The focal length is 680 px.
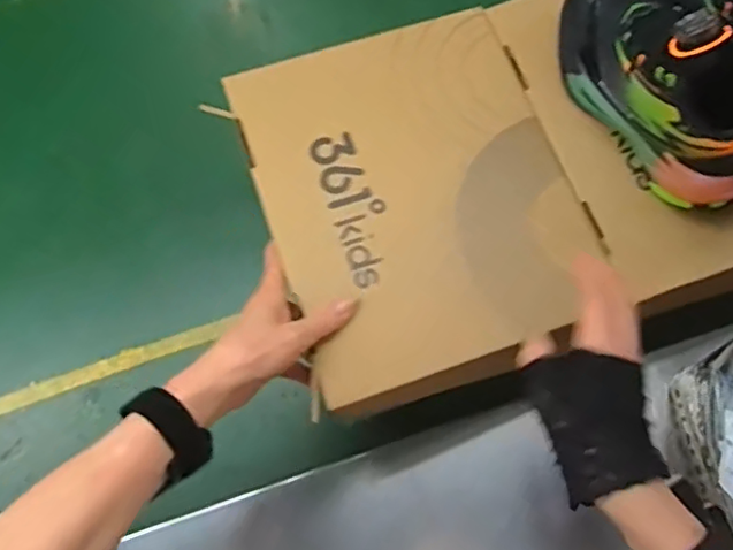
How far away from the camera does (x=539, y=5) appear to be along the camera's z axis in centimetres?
59.3

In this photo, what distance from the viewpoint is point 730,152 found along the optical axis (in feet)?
1.459

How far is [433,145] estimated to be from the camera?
561 mm

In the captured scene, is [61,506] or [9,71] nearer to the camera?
[61,506]

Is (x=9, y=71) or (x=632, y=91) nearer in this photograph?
(x=632, y=91)

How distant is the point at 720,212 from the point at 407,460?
333 millimetres

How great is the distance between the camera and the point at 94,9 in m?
0.799

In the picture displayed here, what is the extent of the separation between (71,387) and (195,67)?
35.6cm

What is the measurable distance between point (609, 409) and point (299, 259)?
256mm

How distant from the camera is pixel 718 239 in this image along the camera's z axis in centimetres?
50.9

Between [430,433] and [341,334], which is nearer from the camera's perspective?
[341,334]

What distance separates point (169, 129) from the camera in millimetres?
738

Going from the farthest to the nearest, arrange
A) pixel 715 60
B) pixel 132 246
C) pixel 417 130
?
pixel 132 246 > pixel 417 130 > pixel 715 60

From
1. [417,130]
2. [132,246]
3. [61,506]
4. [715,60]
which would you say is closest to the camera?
[61,506]

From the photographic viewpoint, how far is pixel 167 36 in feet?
2.533

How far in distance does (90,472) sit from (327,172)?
0.913ft

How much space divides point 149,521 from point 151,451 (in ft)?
0.738

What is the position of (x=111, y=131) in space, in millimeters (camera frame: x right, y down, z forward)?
(-270, -153, 752)

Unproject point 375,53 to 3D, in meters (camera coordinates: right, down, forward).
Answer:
(0.010, -0.192, 0.589)

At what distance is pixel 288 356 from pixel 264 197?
143mm

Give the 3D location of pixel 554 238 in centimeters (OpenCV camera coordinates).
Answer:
(15.2, -2.9, 53.2)

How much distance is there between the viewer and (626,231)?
1.718 ft

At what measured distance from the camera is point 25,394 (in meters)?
0.667
